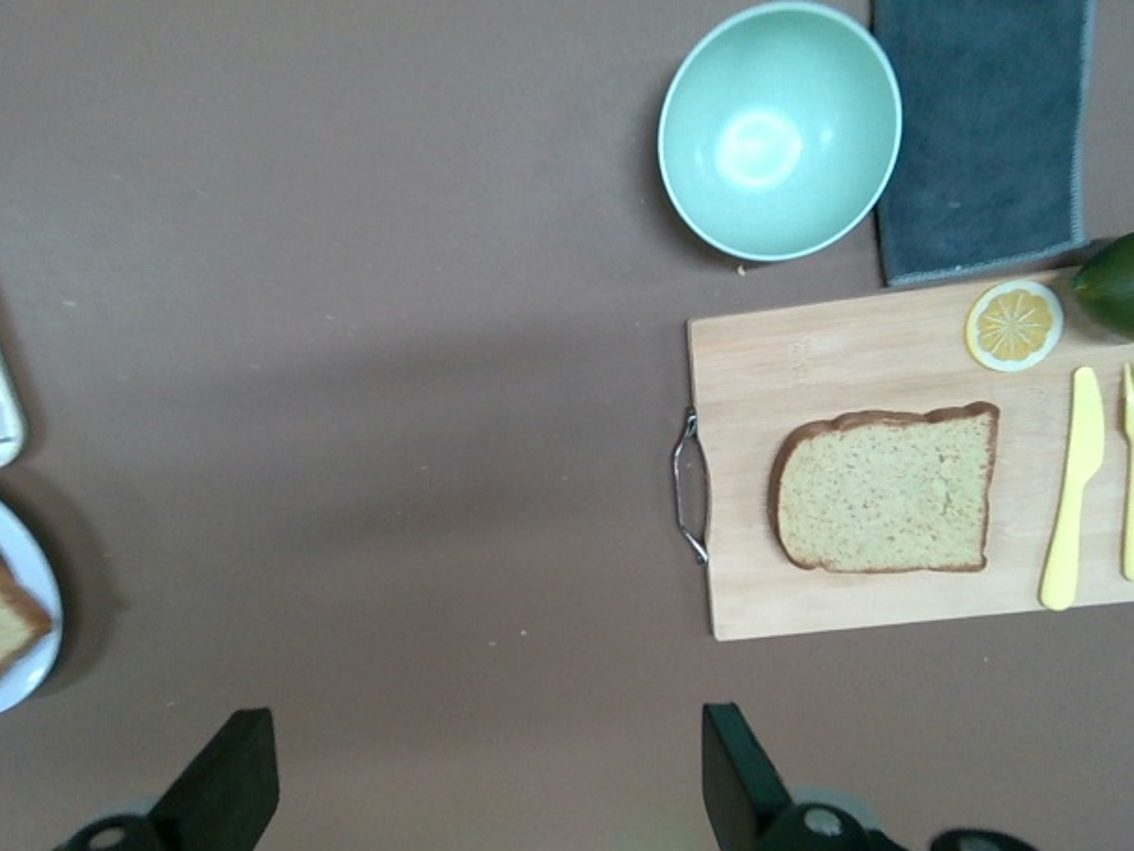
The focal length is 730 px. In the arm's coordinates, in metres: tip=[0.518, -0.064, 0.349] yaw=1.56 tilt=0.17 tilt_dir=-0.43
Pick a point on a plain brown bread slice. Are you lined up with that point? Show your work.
Plain brown bread slice: pixel (885, 486)
Where the gripper would land: (553, 401)
Offset right in the picture ≈ 0.227 m
Offset up in the picture ≈ -0.056 m
Picture right, in the arm's axes = (cos(yaw), sin(yaw)) = (cos(1.56), sin(1.56)) = (0.011, 1.000)
Picture up, in the arm's axes = (-sin(yaw), cos(yaw)) = (-1.000, 0.011)
Move = offset right · picture right + offset up · picture up = 0.227 · (0.011, 1.000) + (-0.056) · (-1.000, 0.011) = (0.058, 0.226) m
Goal = tip + move = (0.518, -0.064) + (0.058, 0.226) = (0.576, 0.162) m
Distance to move = √(0.058² + 0.226²) = 0.233 m
Lined up (within 0.02 m)? 0.233 ≥ 0.02, so no
